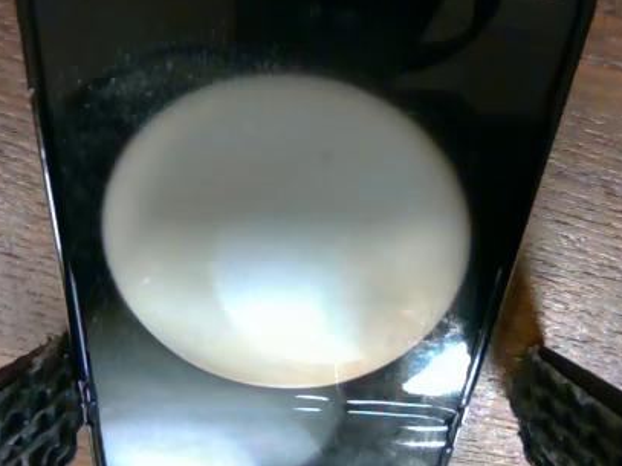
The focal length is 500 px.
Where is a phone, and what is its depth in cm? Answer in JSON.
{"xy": [396, 25], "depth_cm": 6.5}
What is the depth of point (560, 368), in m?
0.09
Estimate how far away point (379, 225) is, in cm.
7.4
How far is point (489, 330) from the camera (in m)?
0.09
